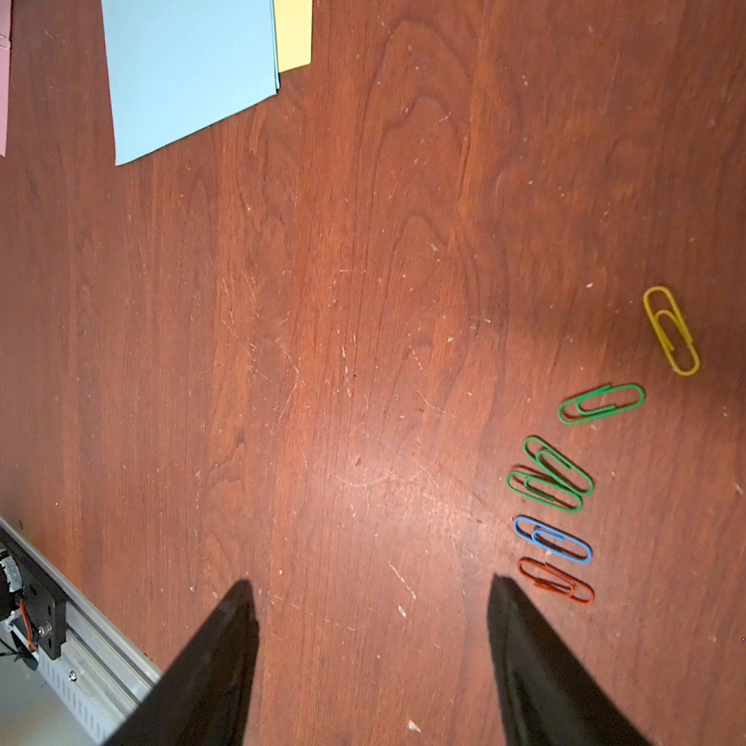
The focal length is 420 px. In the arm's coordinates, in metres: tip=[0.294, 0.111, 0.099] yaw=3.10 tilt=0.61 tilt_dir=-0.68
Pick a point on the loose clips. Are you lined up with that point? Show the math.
Loose clips: at (553, 483)
Going straight down, the gripper lands at: (486, 474)
Gap right in the image ~ 0.026 m
Gap up in the image ~ 0.001 m
Image right, in the arm's axes = (cos(yaw), sin(yaw)) = (cos(3.10), sin(3.10)) = (-0.999, 0.042)
Image up, in the arm's axes = (-sin(yaw), cos(yaw)) = (-0.042, -0.999)
Move = gap right * image right + gap up * image up = 0.026 * (-0.999, 0.042) + 0.001 * (-0.042, -0.999) = (-0.026, 0.000) m
Target = tip + move = (0.294, 0.111) + (-0.026, 0.000) = (0.268, 0.111) m
Length of the move = sqrt((-0.026)**2 + 0.000**2) = 0.026 m
Lined up (within 0.02 m)? 0.026 >= 0.02, so no
